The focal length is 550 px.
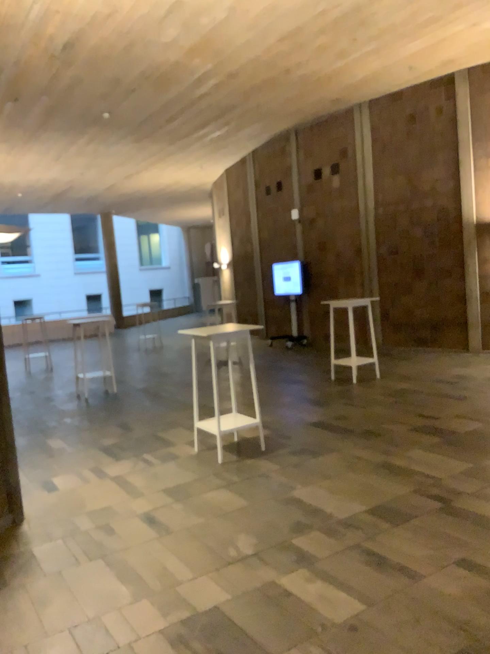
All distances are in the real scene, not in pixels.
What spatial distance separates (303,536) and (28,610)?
5.17 ft

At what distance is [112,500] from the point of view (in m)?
4.17

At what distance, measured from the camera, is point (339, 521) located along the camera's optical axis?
11.5ft

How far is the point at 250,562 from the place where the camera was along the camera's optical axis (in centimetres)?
312

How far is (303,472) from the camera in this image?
4410 millimetres

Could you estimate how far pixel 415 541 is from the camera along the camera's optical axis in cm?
319

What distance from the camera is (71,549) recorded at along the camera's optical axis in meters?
3.46

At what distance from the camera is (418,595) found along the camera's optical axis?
2.67 metres

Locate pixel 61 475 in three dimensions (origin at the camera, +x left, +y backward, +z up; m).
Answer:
(1.60, -4.80, -1.36)

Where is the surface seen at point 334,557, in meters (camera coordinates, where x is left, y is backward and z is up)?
(-0.51, -3.09, -1.33)

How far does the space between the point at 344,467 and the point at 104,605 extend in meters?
2.25

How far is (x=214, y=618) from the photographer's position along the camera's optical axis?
263 centimetres

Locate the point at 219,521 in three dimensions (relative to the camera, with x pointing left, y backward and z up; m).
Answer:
(0.16, -3.66, -1.34)

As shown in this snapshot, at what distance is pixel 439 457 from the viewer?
4.52 m
